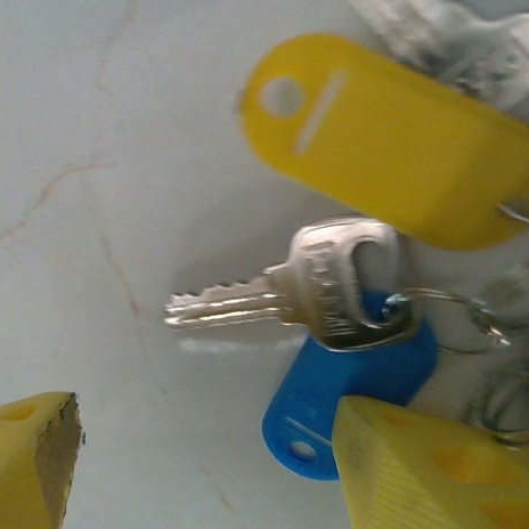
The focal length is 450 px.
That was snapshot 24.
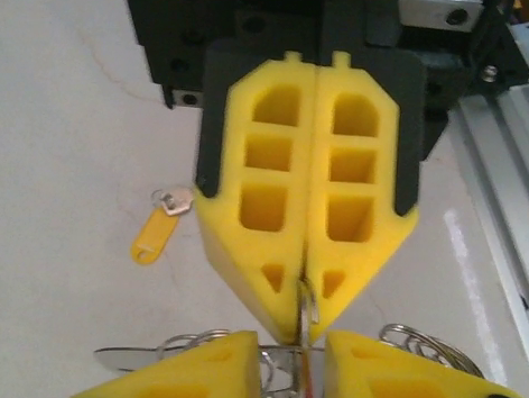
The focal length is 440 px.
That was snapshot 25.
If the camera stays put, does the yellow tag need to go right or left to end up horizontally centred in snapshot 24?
left
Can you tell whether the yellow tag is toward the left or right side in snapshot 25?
left
